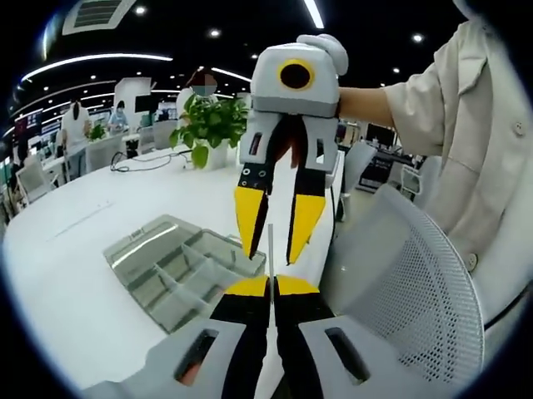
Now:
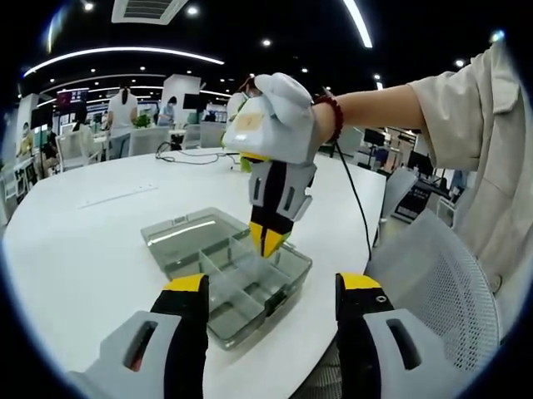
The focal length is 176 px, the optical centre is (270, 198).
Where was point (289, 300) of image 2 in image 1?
hidden
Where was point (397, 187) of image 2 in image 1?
[357, 160]
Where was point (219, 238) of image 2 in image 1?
[173, 246]
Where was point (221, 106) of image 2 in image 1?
[173, 103]
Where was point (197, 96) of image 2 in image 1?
[149, 97]
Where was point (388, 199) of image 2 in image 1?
[349, 173]
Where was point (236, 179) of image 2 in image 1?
[190, 177]
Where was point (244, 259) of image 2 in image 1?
[200, 265]
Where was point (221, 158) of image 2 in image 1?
[174, 158]
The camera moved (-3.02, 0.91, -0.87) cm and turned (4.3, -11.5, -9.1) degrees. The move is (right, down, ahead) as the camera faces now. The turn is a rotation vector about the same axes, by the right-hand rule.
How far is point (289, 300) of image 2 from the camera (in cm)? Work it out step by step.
In image 1: hidden, so can't triangulate
Depth by eye ≈ 20.8 cm
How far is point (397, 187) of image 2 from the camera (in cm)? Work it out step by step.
In image 1: (357, 160)
Lens distortion: too large to triangulate
Depth by eye ≈ 108.0 cm
